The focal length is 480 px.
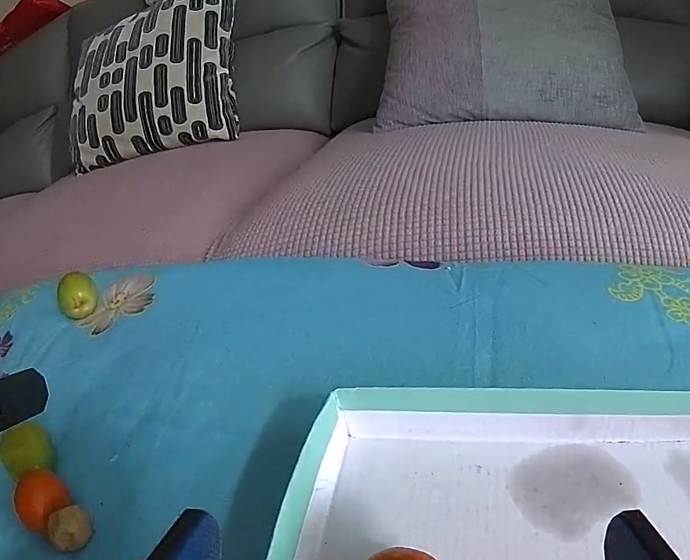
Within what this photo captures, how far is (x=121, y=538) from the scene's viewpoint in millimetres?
196

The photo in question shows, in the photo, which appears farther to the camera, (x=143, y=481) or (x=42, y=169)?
(x=42, y=169)

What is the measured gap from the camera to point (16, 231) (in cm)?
70.5

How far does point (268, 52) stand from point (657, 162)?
0.75 m

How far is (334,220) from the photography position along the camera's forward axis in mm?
464

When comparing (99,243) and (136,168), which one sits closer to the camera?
(99,243)

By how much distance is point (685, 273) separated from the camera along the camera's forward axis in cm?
30.1

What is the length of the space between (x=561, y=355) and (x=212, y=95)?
2.579 feet

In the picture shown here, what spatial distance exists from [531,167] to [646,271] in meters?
0.21

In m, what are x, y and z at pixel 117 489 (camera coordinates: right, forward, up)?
(-0.129, 0.225, -0.106)

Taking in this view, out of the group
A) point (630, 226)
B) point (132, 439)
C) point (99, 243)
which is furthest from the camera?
point (99, 243)

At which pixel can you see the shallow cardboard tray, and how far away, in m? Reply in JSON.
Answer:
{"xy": [569, 402], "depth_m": 0.193}

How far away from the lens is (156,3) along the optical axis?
0.86m

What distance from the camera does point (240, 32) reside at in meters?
0.94

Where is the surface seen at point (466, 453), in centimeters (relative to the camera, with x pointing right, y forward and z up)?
(5.5, 20.5, -7.9)

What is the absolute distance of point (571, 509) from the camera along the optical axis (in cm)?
16.9

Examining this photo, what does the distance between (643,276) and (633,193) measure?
15.7 cm

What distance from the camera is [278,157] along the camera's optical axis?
30.95 inches
